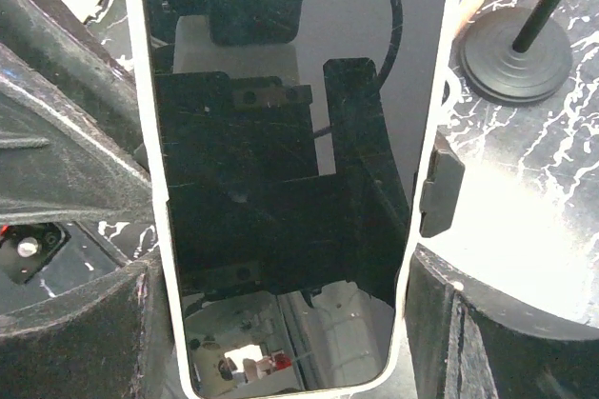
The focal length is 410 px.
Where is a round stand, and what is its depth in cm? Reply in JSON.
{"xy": [515, 79], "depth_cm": 41.2}
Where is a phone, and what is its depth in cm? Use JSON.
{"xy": [290, 112], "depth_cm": 10.3}
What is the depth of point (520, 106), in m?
0.418
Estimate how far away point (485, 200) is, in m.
0.399
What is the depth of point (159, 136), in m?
0.099
